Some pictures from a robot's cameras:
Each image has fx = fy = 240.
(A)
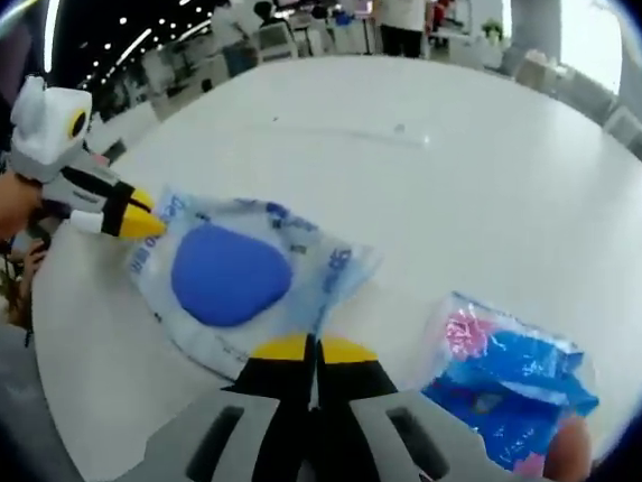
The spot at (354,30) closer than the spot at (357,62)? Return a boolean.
False
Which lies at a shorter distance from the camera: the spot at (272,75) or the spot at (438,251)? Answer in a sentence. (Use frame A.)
For the spot at (272,75) versus the spot at (438,251), closer to the camera is the spot at (438,251).
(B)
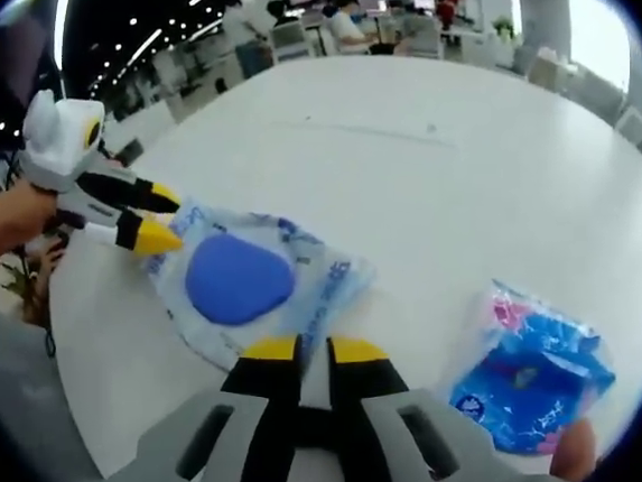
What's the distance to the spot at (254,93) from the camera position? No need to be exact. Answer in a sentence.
The spot at (254,93) appears at a camera distance of 569 millimetres.
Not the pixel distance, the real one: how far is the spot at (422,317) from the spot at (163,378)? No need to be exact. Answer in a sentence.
Measured point to point, the spot at (422,317) and the spot at (163,378) are 213 millimetres apart.
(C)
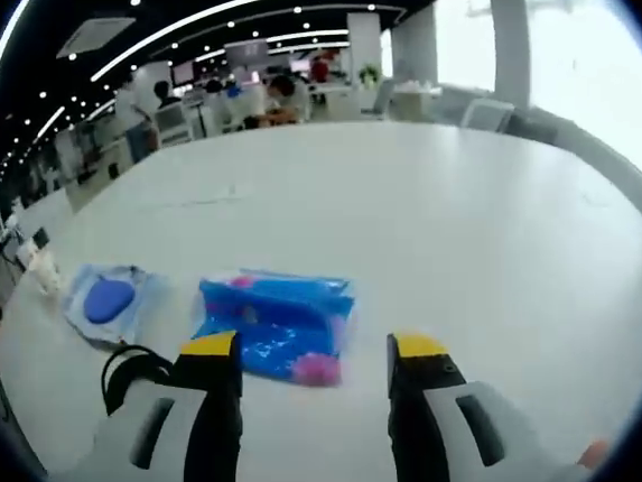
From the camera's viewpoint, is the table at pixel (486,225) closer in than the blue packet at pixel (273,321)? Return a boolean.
False
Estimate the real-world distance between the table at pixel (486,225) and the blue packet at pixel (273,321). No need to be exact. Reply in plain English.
Straight-line distance, the table at pixel (486,225) to the blue packet at pixel (273,321): 315 millimetres.
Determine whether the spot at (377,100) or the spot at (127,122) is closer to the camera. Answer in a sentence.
Depth-wise, of the spot at (377,100) and the spot at (127,122), the nearer is the spot at (377,100).
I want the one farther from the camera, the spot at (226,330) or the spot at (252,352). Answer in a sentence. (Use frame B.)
Of the spot at (226,330) and the spot at (252,352), the one with the larger depth is the spot at (226,330).
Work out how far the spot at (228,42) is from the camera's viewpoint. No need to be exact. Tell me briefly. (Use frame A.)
The spot at (228,42) sits 2273 millimetres from the camera.
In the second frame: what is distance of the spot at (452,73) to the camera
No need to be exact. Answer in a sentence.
The camera's distance to the spot at (452,73) comes out to 451 millimetres.
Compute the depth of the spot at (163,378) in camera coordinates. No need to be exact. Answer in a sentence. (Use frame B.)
From where the picture was taken, the spot at (163,378) is about 144 millimetres away.
